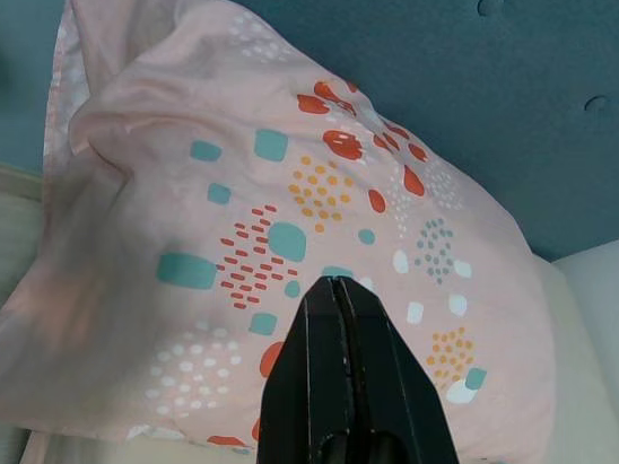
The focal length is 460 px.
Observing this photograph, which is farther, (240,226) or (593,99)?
(593,99)

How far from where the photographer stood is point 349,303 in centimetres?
9.1

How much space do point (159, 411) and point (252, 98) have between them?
0.21 metres

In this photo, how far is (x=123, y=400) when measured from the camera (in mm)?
261

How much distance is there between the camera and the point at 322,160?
33.4 cm

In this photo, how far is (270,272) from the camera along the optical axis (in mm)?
294

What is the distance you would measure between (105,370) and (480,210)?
0.36 meters

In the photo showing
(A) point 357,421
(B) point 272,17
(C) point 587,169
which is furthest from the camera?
(C) point 587,169

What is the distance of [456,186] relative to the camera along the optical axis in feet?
1.49

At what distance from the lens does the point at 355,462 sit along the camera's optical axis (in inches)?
2.81

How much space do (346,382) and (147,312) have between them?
0.22m

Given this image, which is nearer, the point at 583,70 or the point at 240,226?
the point at 240,226

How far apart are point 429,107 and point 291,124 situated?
8.05 inches

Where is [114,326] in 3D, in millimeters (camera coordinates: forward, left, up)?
(267, 115, -56)

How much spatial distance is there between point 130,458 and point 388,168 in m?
0.28

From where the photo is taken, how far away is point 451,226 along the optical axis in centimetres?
40.7

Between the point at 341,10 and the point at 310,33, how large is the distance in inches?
1.33

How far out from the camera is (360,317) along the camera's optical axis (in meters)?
0.09

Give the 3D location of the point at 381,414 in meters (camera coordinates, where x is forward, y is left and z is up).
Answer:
(0.069, -0.011, -0.027)

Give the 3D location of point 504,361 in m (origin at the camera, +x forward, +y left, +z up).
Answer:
(0.380, -0.159, -0.106)

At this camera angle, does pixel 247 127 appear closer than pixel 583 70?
Yes

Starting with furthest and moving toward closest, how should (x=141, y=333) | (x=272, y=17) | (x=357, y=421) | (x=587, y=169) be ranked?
1. (x=587, y=169)
2. (x=272, y=17)
3. (x=141, y=333)
4. (x=357, y=421)

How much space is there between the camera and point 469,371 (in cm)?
35.8
